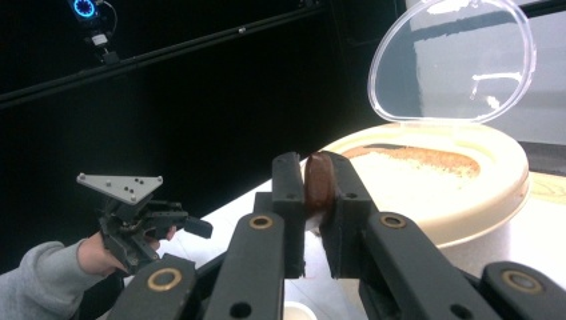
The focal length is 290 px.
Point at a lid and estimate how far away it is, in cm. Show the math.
Location: (454, 58)
Edge pixels: (373, 61), (534, 61)
Size in the image = 534 − 373 = 161 px
Physical size ≈ 15.7 cm
Depth = focal length × physical size ÷ size in the image = 290 × 15.7 ÷ 161 = 28.3 cm
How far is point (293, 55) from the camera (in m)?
1.32
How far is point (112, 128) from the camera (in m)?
1.00
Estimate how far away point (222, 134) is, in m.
1.22
